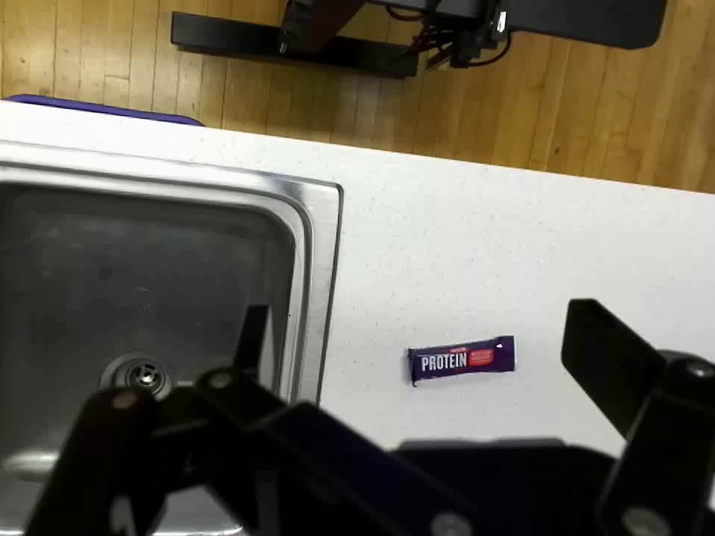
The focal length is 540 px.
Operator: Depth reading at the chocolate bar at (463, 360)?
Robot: The camera is separated from the chocolate bar at (463, 360) by 27.1 in.
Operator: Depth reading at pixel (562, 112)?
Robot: The camera is separated from pixel (562, 112) by 62.6 in.
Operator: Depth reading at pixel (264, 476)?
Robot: The camera is separated from pixel (264, 476) by 3.7 in.
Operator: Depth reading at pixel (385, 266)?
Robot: The camera is separated from pixel (385, 266) by 25.7 in.
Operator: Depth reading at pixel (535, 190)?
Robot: The camera is separated from pixel (535, 190) by 26.6 in.
